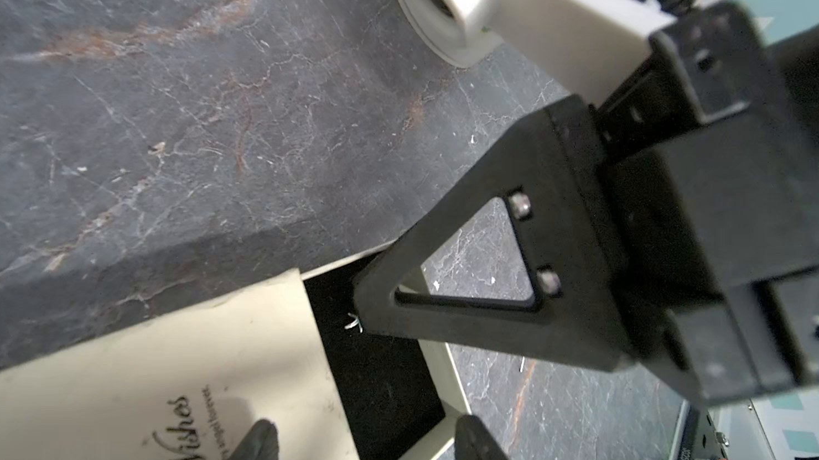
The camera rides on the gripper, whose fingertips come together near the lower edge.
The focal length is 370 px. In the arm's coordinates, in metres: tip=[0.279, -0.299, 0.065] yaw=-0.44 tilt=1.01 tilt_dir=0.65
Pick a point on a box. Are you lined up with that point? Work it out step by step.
Box: pixel (84, 443)
Spot straight below the gripper: (328, 435)
Error right in the picture ≈ -0.059 m
Error up in the picture ≈ 0.002 m
Picture right, in the arm's axes = (cos(yaw), sin(yaw)) = (cos(-0.44), sin(-0.44)) = (0.905, -0.426)
Picture up, in the arm's axes = (-sin(yaw), cos(yaw)) = (0.426, 0.905)
Move = error right × picture right + error up × picture up = -0.059 × (0.905, -0.426) + 0.002 × (0.426, 0.905) = (-0.053, 0.027) m
Goal = tip + move = (0.279, -0.299) + (-0.053, 0.027) = (0.226, -0.272) m
Distance to move = √((-0.053)² + 0.027²) = 0.059 m
Lined up (within 0.02 m)? 0.059 ≥ 0.02, so no
